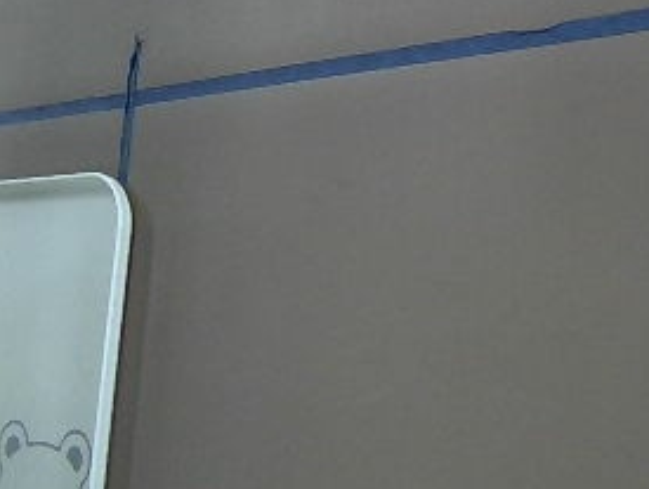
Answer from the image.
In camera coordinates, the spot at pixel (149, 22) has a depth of 694 mm.
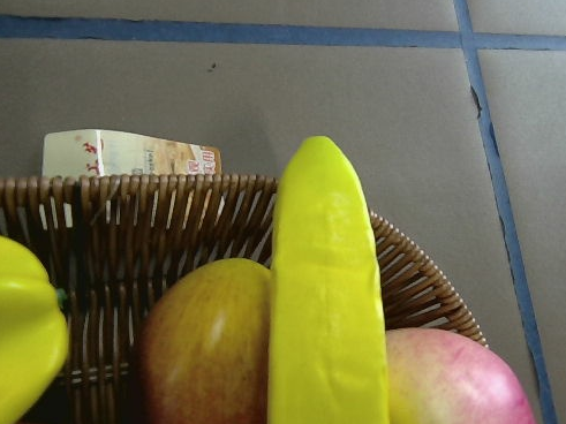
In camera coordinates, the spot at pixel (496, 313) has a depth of 286 mm.
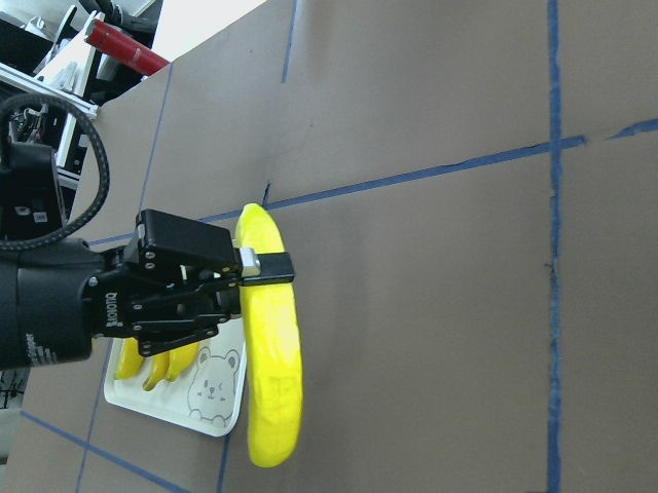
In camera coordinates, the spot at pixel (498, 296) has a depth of 424 mm.
